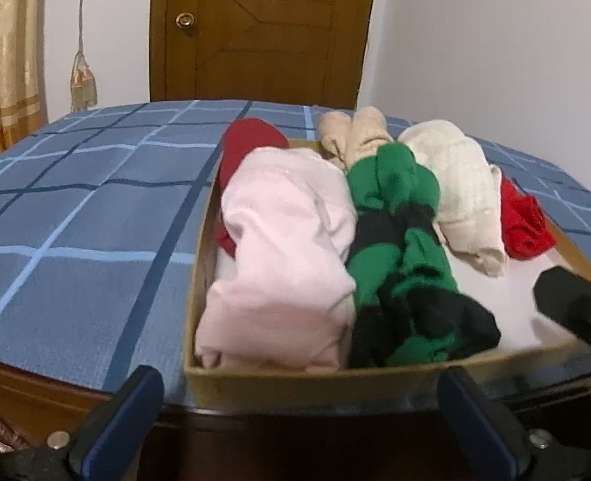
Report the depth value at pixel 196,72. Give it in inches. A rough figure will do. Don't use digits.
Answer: forty-five inches
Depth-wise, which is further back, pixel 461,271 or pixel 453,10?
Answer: pixel 453,10
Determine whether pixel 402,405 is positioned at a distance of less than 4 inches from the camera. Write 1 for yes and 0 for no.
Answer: 0
